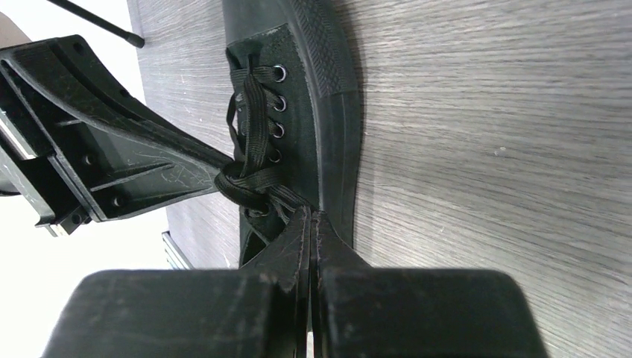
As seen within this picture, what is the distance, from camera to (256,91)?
18.4 cm

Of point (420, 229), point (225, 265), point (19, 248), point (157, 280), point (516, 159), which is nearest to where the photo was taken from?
point (157, 280)

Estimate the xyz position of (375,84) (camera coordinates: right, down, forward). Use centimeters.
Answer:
(3.1, -5.1, 17.2)

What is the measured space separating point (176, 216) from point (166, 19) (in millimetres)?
349

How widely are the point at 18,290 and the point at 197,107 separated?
1.889 ft

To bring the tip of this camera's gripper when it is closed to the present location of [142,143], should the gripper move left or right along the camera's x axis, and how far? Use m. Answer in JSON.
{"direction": "left", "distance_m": 0.094}

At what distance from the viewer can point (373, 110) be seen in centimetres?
17.7

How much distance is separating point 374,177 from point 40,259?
2.442 feet

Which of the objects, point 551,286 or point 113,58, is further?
point 113,58

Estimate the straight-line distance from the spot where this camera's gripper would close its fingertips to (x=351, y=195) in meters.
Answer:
0.054

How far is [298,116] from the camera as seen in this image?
176mm

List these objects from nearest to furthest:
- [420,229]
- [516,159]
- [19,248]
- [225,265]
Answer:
1. [516,159]
2. [420,229]
3. [225,265]
4. [19,248]

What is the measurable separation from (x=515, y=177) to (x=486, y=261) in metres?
0.041

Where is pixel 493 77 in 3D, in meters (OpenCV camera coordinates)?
(0.069, -0.040, 0.126)

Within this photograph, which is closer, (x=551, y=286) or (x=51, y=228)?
(x=551, y=286)

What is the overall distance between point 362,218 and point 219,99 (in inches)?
8.46

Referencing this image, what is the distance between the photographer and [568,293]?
122 millimetres

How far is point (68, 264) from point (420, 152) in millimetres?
781

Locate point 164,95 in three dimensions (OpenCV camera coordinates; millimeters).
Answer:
(-237, -131, 495)

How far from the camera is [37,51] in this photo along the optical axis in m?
0.157

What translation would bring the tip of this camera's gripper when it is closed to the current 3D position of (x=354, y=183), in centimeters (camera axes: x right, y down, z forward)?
(2.5, -1.5, 4.6)

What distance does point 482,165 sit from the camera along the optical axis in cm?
13.7

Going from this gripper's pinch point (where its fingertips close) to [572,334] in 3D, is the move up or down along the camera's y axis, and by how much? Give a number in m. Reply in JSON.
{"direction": "down", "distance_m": 0.043}

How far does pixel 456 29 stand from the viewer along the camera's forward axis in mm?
132

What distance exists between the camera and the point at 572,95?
0.353 ft

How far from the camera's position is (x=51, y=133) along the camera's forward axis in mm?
165
